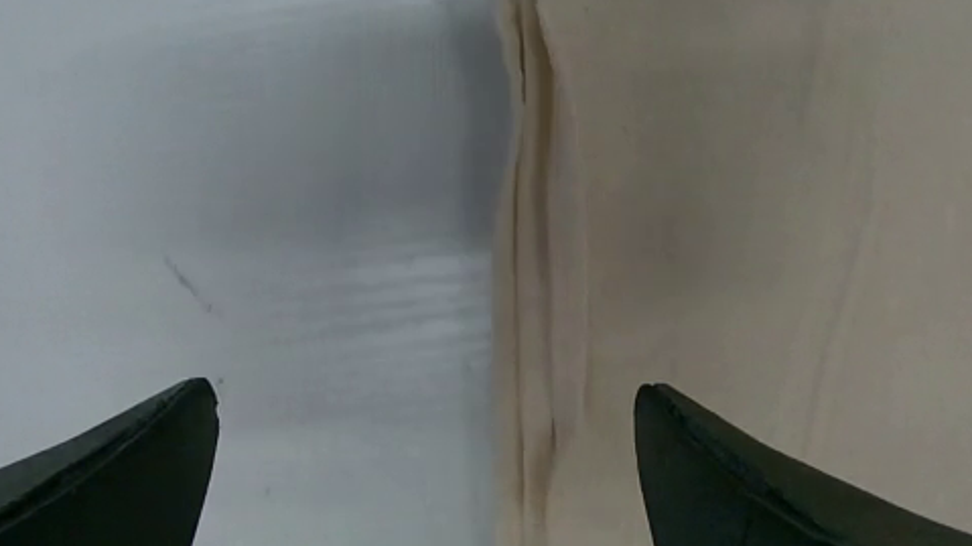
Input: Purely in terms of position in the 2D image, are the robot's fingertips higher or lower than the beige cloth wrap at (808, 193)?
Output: Lower.
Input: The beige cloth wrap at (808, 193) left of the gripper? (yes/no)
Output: No.
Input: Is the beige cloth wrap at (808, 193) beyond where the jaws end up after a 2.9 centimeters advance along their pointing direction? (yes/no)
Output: Yes.
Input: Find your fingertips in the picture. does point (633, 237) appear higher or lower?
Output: Higher.
